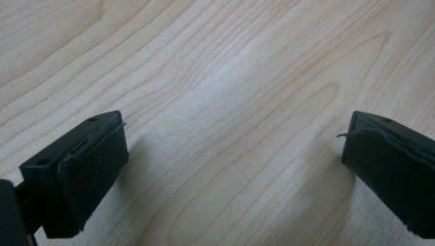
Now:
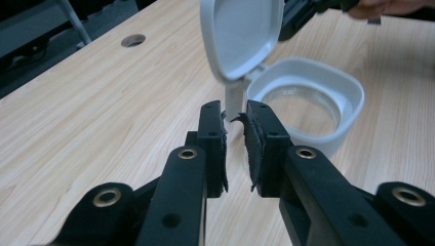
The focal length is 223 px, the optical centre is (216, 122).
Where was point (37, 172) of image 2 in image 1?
out of view
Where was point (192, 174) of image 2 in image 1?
on the gripper
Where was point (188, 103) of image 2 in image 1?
out of view
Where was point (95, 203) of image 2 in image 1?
on the gripper
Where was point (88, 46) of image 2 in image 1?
out of view
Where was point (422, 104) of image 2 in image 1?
out of view
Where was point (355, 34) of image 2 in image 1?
out of view
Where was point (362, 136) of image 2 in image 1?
out of view
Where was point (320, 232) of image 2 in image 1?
on the gripper
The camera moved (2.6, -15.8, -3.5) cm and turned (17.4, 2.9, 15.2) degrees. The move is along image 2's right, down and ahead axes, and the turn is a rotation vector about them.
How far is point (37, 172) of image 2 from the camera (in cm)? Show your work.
Same point in image 1: out of view, so can't triangulate
Estimated depth ~ 26.1 cm
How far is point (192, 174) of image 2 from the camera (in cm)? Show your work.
Same point in image 1: it moves with the camera, so can't triangulate
Estimated depth ~ 6.5 cm
